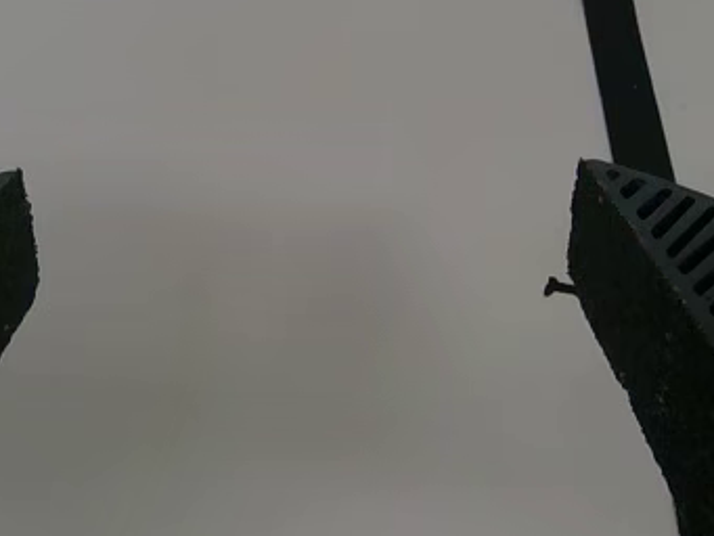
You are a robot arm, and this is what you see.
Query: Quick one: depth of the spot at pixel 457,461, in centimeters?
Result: approximately 27.8 cm
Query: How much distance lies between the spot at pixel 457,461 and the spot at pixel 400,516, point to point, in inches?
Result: approximately 1.0 in
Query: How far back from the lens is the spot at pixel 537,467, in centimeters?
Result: approximately 27.7 cm
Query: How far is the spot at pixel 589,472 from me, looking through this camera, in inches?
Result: approximately 10.9 in
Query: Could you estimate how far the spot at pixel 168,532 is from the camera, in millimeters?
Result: approximately 267 mm
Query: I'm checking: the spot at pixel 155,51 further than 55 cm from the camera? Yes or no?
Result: no
